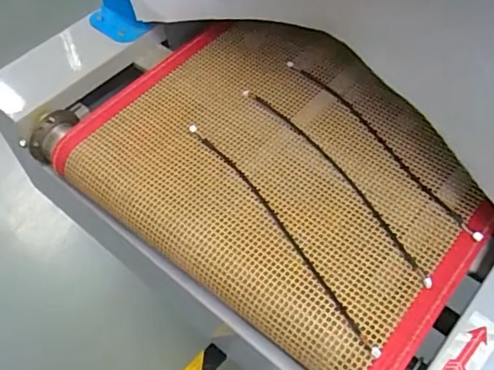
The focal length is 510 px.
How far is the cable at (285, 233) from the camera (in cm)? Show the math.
Endpoints: (193, 125), (378, 354)
Physical size ≈ 26.4 cm
Size in pixels = √((378 − 193)² + (354 − 125)²) = 294 px
Depth = focal length × physical size / size in pixels = 510 × 26.4 / 294 = 45.8 cm
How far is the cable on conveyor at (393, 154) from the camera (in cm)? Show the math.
Endpoints: (291, 61), (482, 239)
Physical size ≈ 26.6 cm
Size in pixels = √((482 − 291)² + (239 − 61)²) = 261 px
Depth = focal length × physical size / size in pixels = 510 × 26.6 / 261 = 52.0 cm
